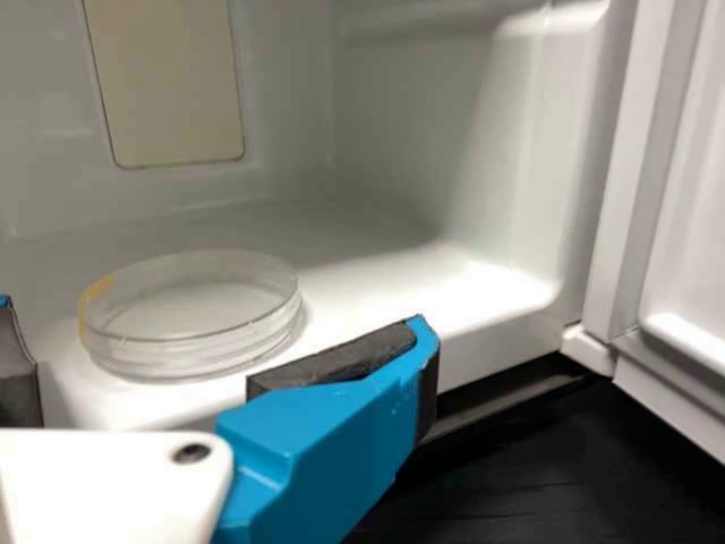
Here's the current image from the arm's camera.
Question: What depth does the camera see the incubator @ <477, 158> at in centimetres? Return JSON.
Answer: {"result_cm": 29.9}

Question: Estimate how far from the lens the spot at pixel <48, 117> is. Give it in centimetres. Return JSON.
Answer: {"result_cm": 38.2}

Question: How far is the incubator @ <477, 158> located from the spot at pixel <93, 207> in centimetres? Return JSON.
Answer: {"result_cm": 31.0}

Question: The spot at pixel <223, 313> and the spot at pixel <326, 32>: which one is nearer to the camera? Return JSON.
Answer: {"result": "spot at pixel <223, 313>"}

